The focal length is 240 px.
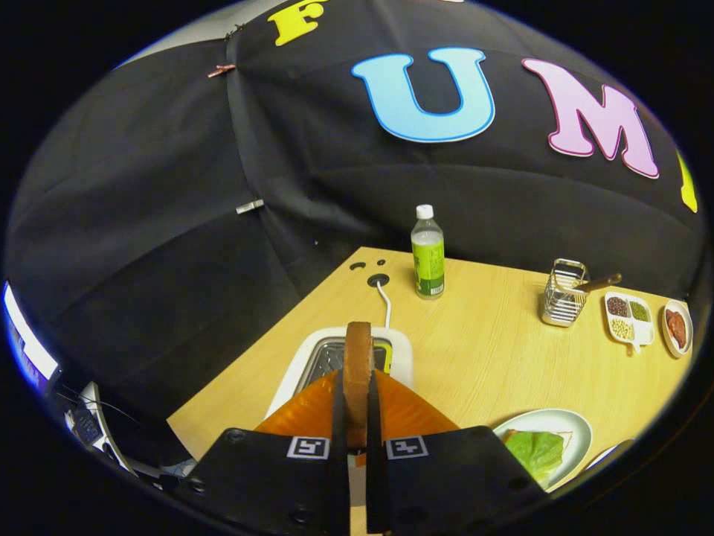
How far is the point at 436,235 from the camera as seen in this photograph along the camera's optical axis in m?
0.432

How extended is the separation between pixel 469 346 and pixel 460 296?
0.479ft

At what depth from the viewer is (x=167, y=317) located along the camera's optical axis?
59.6cm

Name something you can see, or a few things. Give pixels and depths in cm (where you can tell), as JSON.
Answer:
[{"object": "white toaster", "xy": [398, 349], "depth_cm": 20.8}, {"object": "round plate", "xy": [573, 428]}]

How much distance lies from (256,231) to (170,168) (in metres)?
0.422

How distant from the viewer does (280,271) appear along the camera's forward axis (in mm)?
912

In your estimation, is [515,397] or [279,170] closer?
[515,397]

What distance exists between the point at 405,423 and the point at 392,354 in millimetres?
123

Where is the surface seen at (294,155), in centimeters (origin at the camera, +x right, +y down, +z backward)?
(-20.2, -41.6, -68.7)

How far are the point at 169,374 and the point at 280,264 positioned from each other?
2.132 ft

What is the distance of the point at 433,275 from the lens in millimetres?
466

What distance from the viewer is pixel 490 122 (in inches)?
14.19

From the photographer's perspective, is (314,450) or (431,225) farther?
(431,225)

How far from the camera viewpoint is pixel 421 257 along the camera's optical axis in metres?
0.456

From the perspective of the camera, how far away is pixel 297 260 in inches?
35.92

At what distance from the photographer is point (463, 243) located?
23.10 inches

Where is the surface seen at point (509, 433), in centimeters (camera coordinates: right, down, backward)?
(19.6, 24.0, -19.0)
